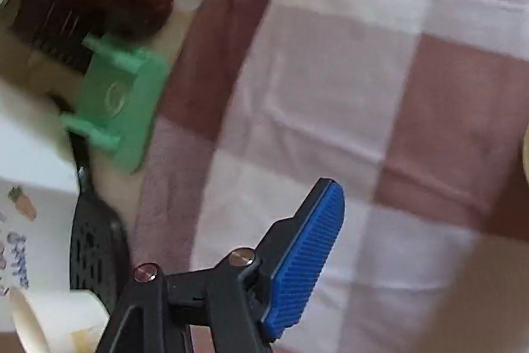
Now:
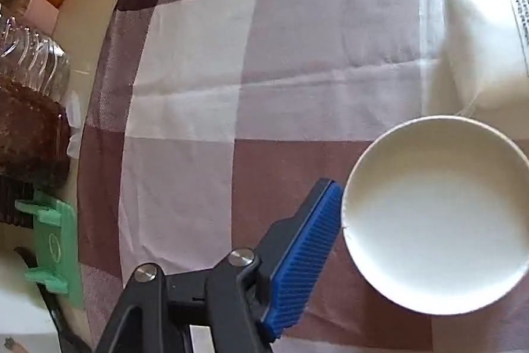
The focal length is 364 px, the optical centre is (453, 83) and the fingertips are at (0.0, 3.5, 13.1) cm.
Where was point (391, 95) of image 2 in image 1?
out of view
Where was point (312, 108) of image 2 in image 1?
[501, 28]
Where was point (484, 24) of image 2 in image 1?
out of view
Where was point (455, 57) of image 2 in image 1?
out of view
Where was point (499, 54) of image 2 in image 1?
out of view
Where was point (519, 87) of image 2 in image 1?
out of view
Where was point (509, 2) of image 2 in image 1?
out of view
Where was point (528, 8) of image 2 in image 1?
out of view
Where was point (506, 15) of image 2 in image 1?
out of view
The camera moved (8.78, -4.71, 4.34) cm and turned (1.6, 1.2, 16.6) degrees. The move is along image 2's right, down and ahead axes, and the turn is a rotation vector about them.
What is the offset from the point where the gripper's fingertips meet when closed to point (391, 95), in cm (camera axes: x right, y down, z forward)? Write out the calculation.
In image 1: out of view, so can't triangulate
Depth ≈ 17.9 cm
Right of the camera = (x − centre x) × depth ÷ focal length = (391 − 453) × 17.9 ÷ 364 = -3.0 cm
Down from the camera = (y − centre y) × depth ÷ focal length = (95 − 83) × 17.9 ÷ 364 = 0.6 cm
From the fingertips = (right, down, depth) − fingertips = (-3.0, 0.6, 17.9) − (0.0, 3.5, 13.1) = (-3.0, -2.9, 4.8) cm
If I closed now, would that point be between the fingertips? no
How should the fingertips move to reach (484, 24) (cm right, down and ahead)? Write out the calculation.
In image 1: out of view, so can't triangulate
Depth ≈ 15.2 cm
Right of the camera = (x − centre x) × depth ÷ focal length = (484 − 453) × 15.2 ÷ 364 = 1.3 cm
Down from the camera = (y − centre y) × depth ÷ focal length = (24 − 83) × 15.2 ÷ 364 = -2.5 cm
From the fingertips = (right, down, depth) − fingertips = (1.3, -2.5, 15.2) − (0.0, 3.5, 13.1) = (1.3, -6.0, 2.1) cm
If I closed now, would that point be between the fingertips? no
